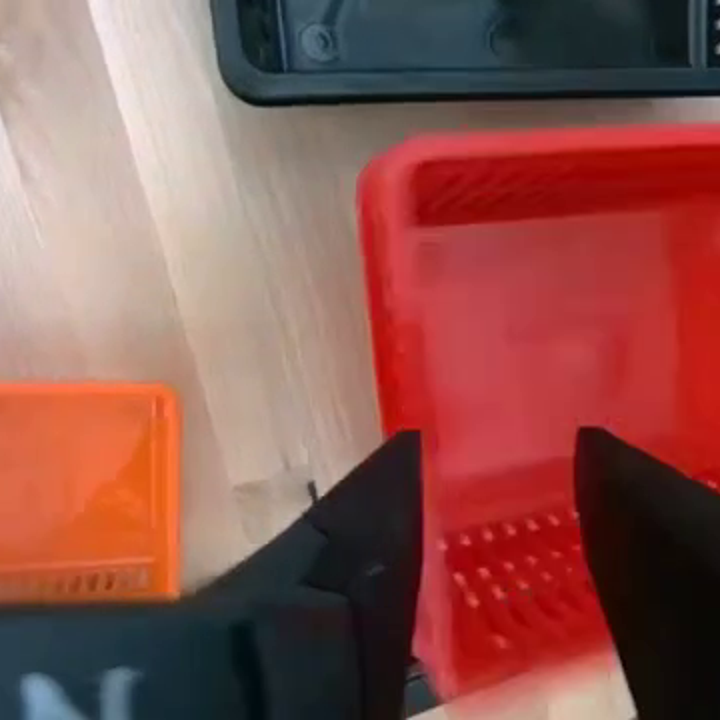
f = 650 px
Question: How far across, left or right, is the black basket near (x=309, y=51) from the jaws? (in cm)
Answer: Roughly 6.7 centimeters left.

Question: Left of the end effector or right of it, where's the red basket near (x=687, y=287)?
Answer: Right, that's it.

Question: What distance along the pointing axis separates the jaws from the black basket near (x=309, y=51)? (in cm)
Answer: That'd be 23.1 centimeters.

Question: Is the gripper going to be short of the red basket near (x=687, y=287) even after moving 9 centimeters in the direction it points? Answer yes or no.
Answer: Yes

